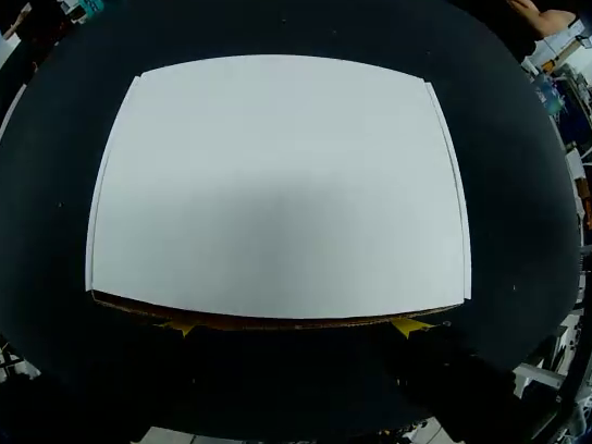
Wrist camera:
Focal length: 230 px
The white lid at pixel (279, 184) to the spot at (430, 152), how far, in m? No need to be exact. About 0.07 metres.
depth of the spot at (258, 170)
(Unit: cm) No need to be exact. About 8 centimetres.
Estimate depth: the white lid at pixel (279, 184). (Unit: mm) About 80 millimetres.
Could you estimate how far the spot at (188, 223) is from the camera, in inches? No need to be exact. About 3 inches.
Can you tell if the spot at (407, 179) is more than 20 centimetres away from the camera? No.
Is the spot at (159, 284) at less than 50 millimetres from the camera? No.
